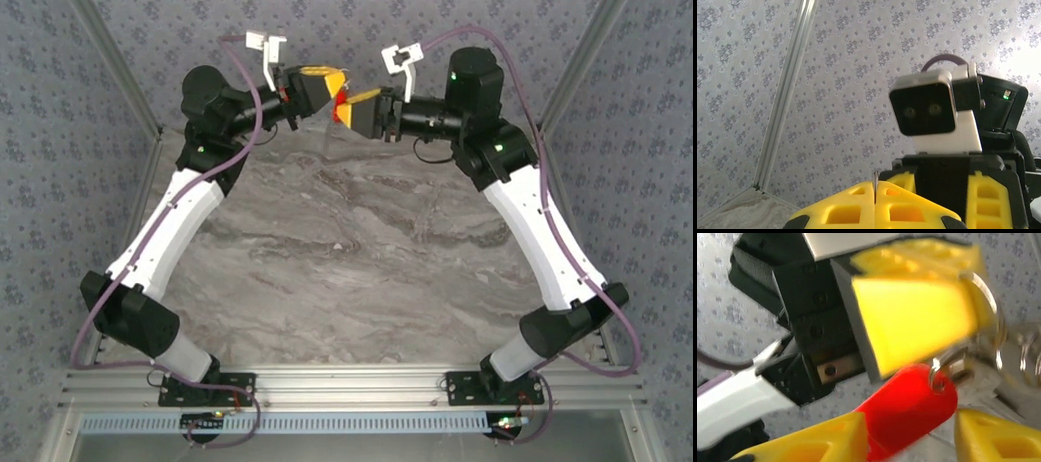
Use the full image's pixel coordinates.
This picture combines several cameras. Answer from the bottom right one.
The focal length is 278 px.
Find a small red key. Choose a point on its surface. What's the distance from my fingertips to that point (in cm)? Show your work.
Where the fingertips would meet: at (910, 423), depth ≈ 9.3 cm
Small red key: at (902, 410), depth ≈ 8.9 cm
Ahead = object depth − fingertip depth = 8.9 − 9.3 = -0.4 cm
Right of the fingertips ≈ -0.2 cm
Down from the fingertips ≈ -0.6 cm
Total distance = √(ahead² + right² + down²) = √((-0.4)² + (-0.2)² + (-0.6)²) = 0.7 cm
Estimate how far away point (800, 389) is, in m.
0.254
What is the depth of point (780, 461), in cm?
6.6
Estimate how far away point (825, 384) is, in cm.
15.2
